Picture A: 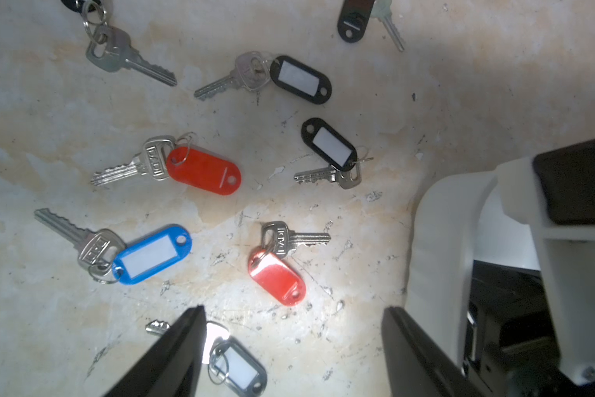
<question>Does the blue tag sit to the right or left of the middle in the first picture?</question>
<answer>left</answer>
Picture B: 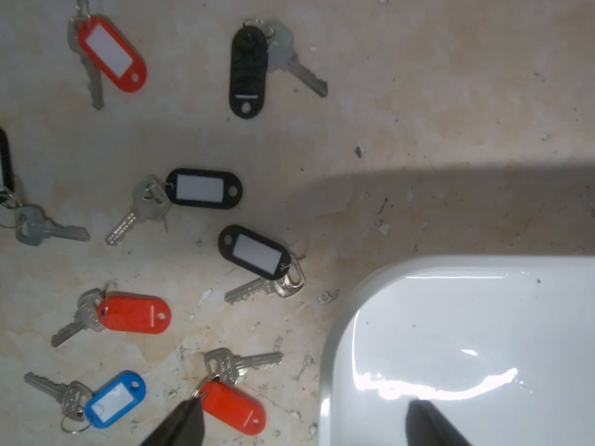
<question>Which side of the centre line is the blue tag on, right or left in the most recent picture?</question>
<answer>left</answer>
